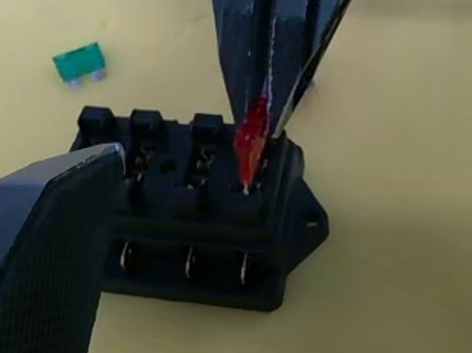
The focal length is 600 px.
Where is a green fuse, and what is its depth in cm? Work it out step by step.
Location: (80, 63)
Edge pixels: (58, 74), (104, 58)
Span in pixels = √((104 − 58)² + (74 − 58)²) = 49 px
True span ≈ 1.8 cm
Depth = focal length × true span ÷ span in pixels = 600 × 1.8 ÷ 49 = 22.0 cm
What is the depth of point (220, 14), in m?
0.139
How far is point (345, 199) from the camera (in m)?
0.177
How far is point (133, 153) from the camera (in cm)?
16.6
